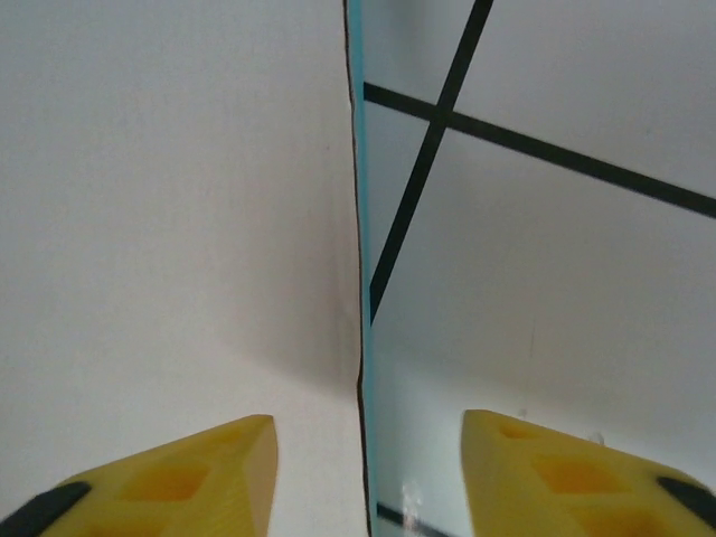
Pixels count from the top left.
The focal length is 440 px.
Which object lies further away from the lens, pixel [326, 103] or pixel [611, 471]?
pixel [326, 103]
please estimate depth for pixel [248, 366]
(Unit: mm) Leave out the unit.
121
Say the depth of pixel [545, 416]. (Unit: mm) Leave out the unit.
107
How far off is pixel [184, 337] from whoever took this picture? (Unit: mm) Leave out the unit.
123
Pixel [67, 436] and pixel [441, 441]: which is further from the camera?
pixel [67, 436]
